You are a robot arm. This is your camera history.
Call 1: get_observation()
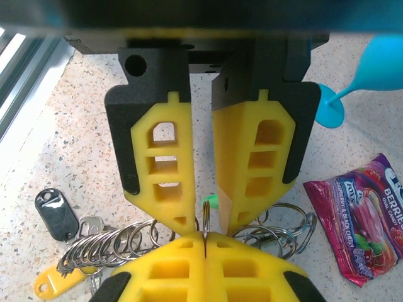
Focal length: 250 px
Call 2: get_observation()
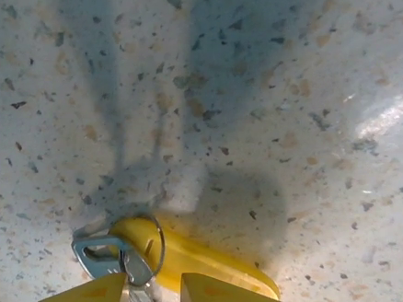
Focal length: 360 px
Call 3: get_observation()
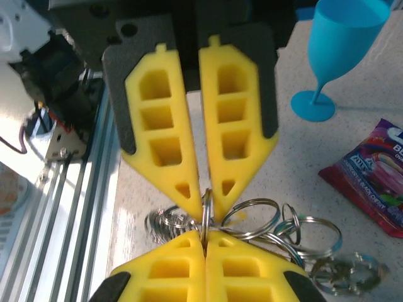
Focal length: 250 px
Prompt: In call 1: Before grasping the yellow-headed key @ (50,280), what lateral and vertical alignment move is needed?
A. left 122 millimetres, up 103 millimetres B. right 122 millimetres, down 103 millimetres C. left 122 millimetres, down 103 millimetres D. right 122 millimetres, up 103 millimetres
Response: C

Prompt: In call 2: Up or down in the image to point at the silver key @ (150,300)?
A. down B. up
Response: A

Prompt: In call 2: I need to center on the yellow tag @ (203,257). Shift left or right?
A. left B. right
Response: B

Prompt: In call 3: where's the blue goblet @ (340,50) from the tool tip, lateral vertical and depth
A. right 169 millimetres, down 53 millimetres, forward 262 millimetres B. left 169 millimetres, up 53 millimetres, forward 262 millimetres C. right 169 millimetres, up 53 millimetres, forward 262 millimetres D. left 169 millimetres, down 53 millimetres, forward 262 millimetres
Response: C

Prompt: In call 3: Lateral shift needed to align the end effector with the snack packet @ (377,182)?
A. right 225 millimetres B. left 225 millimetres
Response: A

